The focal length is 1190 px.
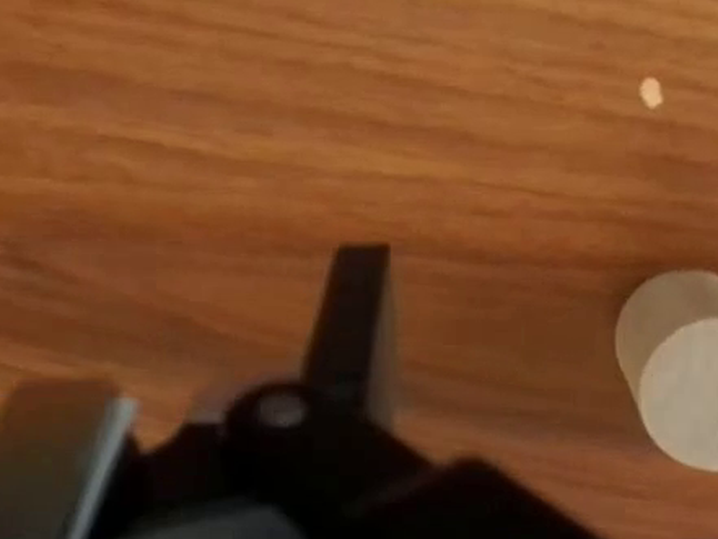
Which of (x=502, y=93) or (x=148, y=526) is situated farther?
(x=502, y=93)

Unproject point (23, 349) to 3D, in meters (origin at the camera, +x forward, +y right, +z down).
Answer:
(0.259, -0.068, 0.016)

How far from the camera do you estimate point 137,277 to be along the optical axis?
0.829ft

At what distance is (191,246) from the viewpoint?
0.820 ft

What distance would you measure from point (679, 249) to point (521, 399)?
0.045 meters

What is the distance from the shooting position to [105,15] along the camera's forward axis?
0.241 metres

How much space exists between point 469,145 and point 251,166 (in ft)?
0.145

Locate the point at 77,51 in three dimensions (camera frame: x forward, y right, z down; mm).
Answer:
(243, -55, -44)

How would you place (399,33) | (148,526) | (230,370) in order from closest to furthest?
(148,526) < (399,33) < (230,370)

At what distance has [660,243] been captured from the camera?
0.787 ft

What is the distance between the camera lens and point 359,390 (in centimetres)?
12.6

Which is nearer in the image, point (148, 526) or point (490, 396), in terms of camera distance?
point (148, 526)

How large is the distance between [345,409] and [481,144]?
12.9 cm

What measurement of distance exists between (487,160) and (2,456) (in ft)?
0.474

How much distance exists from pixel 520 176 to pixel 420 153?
0.021m

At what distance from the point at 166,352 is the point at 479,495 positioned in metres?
0.167

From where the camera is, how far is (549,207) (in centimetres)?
24.0

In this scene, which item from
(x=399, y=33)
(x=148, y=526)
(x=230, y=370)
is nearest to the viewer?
(x=148, y=526)

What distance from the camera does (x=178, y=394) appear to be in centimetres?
25.8

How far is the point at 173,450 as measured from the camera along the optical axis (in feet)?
0.402

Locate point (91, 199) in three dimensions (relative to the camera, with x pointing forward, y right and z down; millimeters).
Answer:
(250, -53, -15)

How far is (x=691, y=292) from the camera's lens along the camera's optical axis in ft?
0.724
